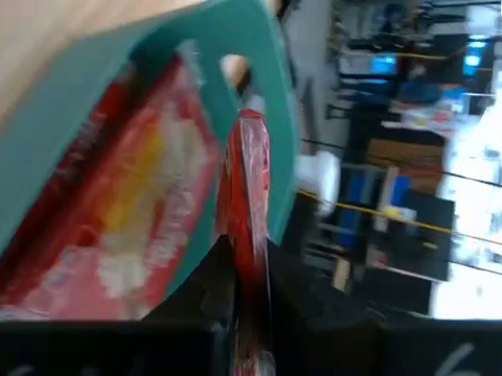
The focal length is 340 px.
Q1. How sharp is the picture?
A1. Blurry, especially the background

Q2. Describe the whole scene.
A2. A green container holding red, shiny packets sits on a light wooden surface, with another red wrapper upright in front of the dark gripper at the bottom. The background is a blurry, cluttered room with dark equipment, blue lit areas and a bright patch on the right.

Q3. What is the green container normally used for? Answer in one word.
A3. Storage

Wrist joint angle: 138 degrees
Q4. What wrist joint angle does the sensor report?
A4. The wrist joint angle is 138 degrees.

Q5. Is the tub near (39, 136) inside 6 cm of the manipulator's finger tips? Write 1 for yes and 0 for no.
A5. 0

